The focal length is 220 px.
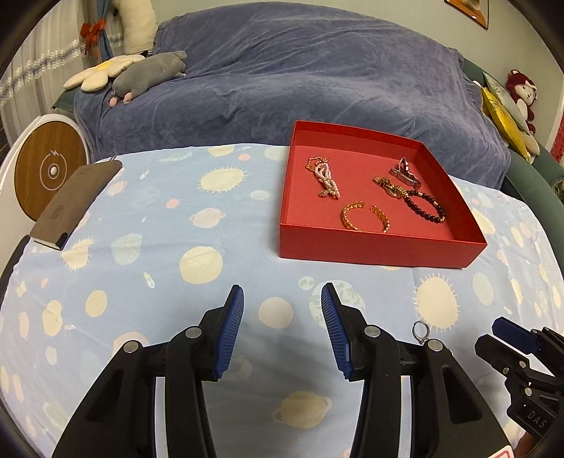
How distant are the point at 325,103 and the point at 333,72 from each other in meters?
0.37

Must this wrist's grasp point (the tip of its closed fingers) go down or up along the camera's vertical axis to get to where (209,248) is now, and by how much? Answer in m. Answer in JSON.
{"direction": "up", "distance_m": 0.023}

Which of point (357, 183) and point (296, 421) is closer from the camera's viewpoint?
point (296, 421)

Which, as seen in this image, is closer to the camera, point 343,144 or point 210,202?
point 210,202

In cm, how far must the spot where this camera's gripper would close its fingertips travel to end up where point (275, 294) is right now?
6.3

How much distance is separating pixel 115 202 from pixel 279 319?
29.7cm

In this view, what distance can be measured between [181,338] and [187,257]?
15.2cm

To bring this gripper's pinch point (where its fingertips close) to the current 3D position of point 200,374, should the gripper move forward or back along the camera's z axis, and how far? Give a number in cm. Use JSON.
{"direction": "back", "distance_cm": 6.8}

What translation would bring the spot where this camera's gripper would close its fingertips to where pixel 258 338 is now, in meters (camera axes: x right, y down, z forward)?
(-0.020, 0.048, 0.034)

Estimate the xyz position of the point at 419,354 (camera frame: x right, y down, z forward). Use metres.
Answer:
(0.053, 0.046, 0.064)

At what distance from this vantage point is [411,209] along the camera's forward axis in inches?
10.60

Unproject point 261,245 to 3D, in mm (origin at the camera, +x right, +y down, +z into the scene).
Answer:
(-22, 9, 224)

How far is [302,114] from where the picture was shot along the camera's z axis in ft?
2.19

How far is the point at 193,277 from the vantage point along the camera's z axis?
0.20 metres

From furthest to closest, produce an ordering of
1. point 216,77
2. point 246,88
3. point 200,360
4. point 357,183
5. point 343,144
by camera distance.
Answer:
point 216,77 > point 246,88 > point 343,144 > point 357,183 > point 200,360

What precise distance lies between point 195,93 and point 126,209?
649 mm

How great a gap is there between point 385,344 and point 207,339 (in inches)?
2.67

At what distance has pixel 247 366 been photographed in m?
0.15

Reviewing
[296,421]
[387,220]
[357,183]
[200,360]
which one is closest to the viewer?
[200,360]

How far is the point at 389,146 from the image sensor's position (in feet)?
1.10

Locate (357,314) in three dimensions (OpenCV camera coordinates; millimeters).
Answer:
(33, 35, 89)

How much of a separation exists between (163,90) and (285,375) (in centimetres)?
105.8

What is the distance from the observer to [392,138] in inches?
12.74

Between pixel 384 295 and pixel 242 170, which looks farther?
pixel 242 170

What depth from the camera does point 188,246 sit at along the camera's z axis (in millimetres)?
218

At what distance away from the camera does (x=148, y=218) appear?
0.24m

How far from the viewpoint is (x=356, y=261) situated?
0.690ft
